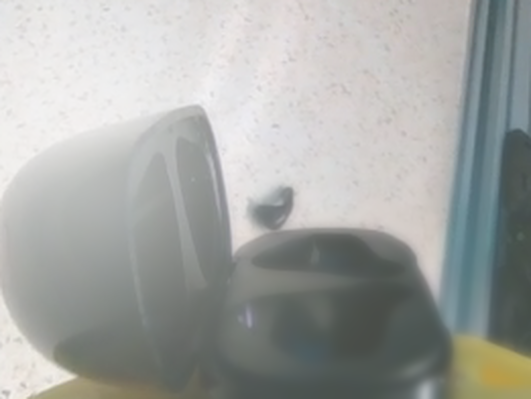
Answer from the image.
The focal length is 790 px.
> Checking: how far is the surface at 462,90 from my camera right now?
58.7 centimetres.
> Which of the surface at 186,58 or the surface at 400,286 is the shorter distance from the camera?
The surface at 400,286.
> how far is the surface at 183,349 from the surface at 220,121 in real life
36.3 centimetres.
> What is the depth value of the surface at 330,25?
50.4 centimetres.
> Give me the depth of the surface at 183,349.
6.5 centimetres.
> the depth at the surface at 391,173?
50.4 centimetres.
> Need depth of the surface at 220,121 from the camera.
42.3 centimetres.
